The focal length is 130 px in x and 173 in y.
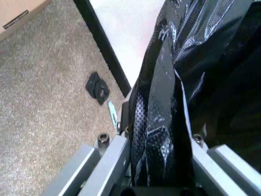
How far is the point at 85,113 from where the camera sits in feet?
1.311

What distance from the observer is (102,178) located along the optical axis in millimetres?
62

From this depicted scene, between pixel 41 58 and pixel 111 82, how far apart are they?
224 millimetres

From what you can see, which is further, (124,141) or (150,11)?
(150,11)

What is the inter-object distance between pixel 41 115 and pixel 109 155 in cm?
30.6

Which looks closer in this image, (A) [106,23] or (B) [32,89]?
(B) [32,89]

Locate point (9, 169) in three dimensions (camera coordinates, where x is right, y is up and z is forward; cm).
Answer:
(-24.1, -10.6, 26.4)

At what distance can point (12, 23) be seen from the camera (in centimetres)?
22.7

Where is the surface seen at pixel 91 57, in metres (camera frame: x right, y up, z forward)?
(-0.118, 0.100, 0.418)

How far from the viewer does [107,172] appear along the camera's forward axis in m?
0.065

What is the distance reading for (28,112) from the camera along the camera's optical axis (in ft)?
0.952

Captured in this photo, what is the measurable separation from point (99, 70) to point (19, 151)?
0.860ft

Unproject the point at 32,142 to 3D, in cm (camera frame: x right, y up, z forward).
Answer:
(-21.7, -7.2, 29.6)

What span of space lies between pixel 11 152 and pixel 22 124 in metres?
0.044

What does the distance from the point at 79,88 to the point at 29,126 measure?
13.9 centimetres

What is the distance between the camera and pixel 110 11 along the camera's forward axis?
1.167ft

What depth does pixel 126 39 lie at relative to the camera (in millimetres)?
385

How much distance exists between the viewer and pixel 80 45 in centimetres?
39.0

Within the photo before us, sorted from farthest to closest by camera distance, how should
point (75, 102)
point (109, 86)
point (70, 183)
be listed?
point (109, 86) → point (75, 102) → point (70, 183)

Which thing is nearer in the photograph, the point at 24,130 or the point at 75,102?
the point at 24,130

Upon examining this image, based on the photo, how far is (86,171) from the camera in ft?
0.240

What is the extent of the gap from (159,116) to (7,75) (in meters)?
0.326

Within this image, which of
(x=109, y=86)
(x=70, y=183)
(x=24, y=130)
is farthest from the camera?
(x=109, y=86)
